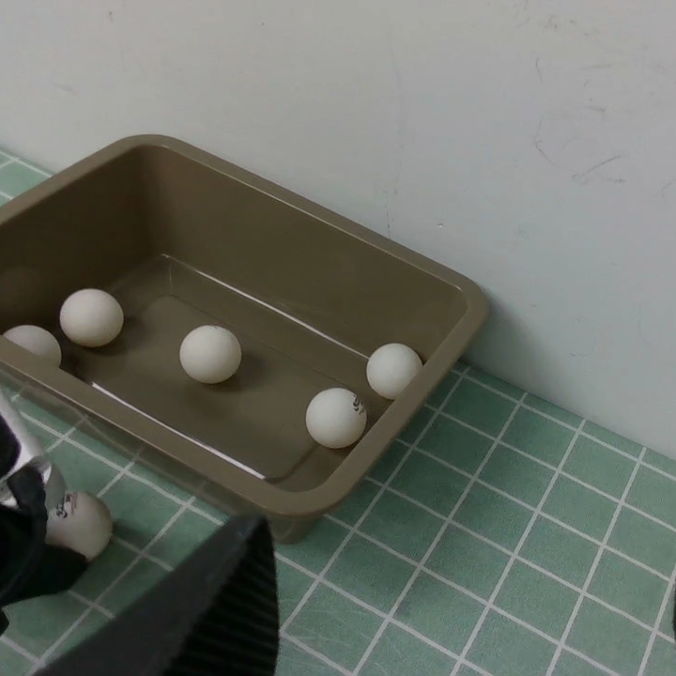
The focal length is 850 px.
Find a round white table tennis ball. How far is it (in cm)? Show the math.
Pixel: (334, 419)
Edge pixels: (305, 418), (366, 418)
Size in pixels = 366 - 305 = 61 px
Real size ≈ 4.0 cm
Distance from the camera = focal length * real size / size in pixels = 850 * 4.0 / 61 = 55.7 cm
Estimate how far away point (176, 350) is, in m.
0.610
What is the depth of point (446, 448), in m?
0.590
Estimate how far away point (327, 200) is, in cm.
61.8
